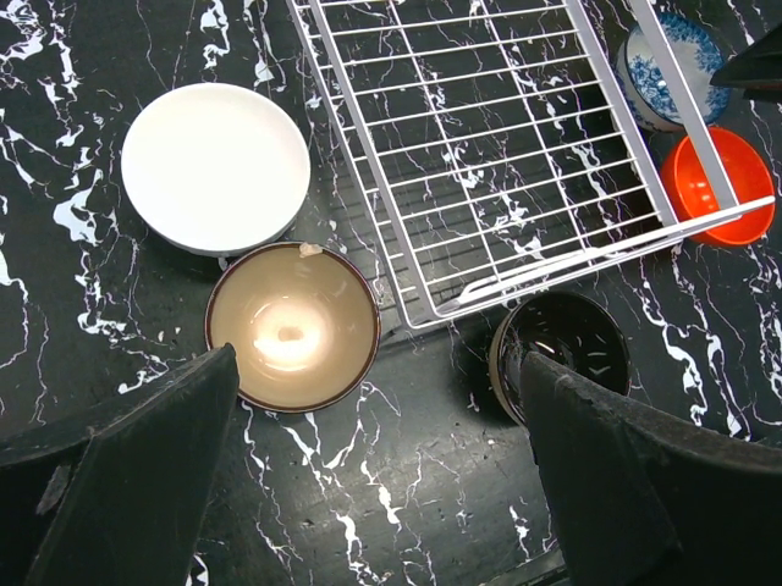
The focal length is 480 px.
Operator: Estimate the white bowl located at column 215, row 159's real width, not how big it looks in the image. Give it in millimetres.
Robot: ~115 millimetres.
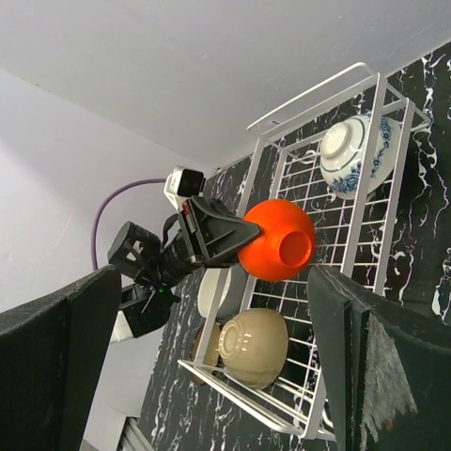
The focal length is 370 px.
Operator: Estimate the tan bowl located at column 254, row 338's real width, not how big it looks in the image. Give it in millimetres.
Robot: ~94 millimetres.
